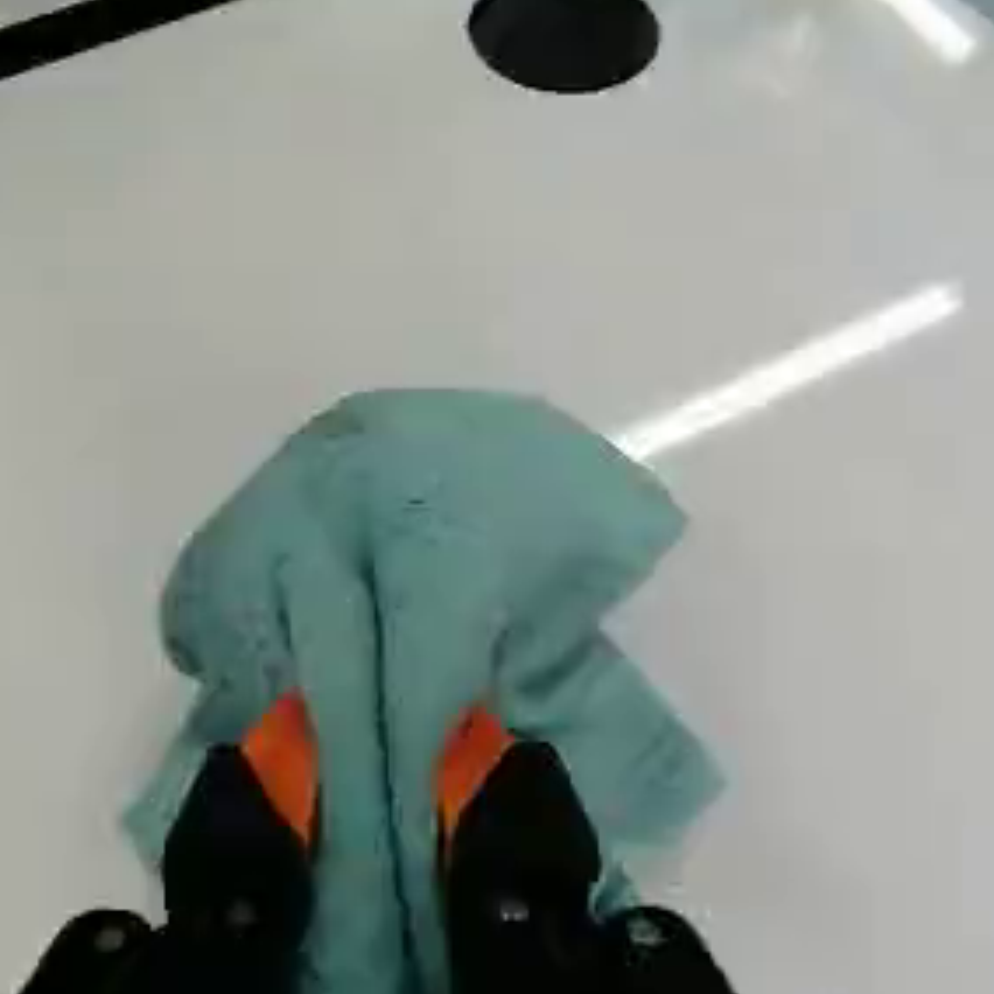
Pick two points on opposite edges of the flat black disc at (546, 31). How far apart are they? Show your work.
Real span ≈ 9.2 cm
Edge pixels: (467, 31), (659, 31)
Apparent span = 659 − 467 = 192 px
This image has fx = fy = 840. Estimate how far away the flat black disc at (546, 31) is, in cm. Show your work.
Depth = focal length × real span ÷ apparent span = 840 × 9.2 ÷ 192 = 40.2 cm
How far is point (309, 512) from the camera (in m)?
0.153
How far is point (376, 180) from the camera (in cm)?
36.1
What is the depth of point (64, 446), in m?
0.306
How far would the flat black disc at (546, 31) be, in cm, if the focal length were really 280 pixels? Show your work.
Depth = focal length × real span ÷ apparent span = 280 × 9.2 ÷ 192 = 13.4 cm
